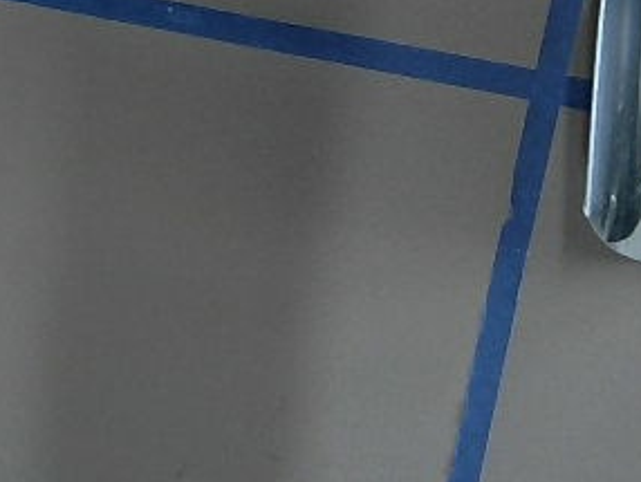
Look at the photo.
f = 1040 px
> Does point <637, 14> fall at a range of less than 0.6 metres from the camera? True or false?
True.
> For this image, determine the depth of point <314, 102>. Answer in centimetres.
It's 33.9 centimetres away.
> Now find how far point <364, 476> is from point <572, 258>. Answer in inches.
I'd say 4.0 inches.
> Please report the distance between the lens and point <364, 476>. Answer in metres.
I'd say 0.356 metres.
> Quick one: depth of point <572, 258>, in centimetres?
I'd estimate 34.0 centimetres.
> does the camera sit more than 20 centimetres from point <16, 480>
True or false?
True.
